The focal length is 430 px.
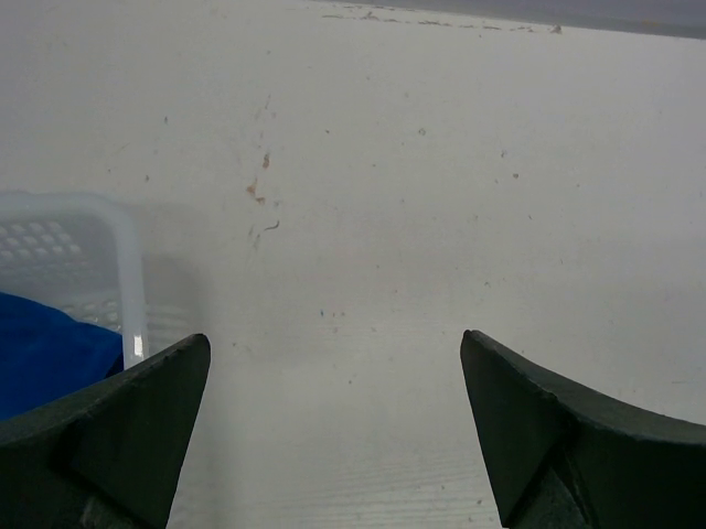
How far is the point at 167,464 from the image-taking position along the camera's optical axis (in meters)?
0.11

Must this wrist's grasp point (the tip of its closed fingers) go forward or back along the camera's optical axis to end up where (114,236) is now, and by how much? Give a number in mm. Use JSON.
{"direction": "forward", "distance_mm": 119}

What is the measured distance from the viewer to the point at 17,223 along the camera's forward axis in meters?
0.26

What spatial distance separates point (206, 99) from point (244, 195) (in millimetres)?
109

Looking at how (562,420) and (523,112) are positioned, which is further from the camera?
(523,112)

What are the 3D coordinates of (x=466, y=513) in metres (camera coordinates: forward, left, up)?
(0.349, -0.087, -0.201)

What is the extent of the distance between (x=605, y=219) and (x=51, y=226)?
490 mm

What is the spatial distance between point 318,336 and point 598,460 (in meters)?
0.31

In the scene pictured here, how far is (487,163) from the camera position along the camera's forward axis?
0.45 meters

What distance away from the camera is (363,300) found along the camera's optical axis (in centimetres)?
38.5

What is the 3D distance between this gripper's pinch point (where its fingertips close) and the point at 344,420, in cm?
23.0

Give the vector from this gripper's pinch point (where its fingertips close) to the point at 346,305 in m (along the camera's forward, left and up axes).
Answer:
(0.233, 0.004, -0.009)

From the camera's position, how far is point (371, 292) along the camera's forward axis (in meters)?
0.39

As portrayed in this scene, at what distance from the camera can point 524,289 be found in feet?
1.35

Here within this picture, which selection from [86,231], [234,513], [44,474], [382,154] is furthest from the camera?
[382,154]

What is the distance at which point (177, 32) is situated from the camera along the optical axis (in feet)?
1.42

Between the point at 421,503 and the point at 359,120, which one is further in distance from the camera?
the point at 359,120

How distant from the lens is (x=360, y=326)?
37.7 centimetres

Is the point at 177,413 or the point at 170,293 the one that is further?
the point at 170,293

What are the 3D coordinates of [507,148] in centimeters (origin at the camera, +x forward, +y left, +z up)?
(45.6, -15.7, 12.8)

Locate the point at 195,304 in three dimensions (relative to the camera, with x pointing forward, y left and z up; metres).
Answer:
(0.361, 0.138, -0.031)

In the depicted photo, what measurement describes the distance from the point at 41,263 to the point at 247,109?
225 millimetres

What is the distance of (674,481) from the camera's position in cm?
5.3

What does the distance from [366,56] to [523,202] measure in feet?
0.74

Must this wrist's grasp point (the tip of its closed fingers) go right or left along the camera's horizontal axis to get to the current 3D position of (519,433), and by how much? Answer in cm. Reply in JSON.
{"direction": "right", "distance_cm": 4.5}

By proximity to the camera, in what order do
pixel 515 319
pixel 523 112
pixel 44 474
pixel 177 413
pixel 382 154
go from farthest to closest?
pixel 523 112 > pixel 382 154 > pixel 515 319 > pixel 177 413 > pixel 44 474

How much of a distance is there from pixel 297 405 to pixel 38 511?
29.4cm
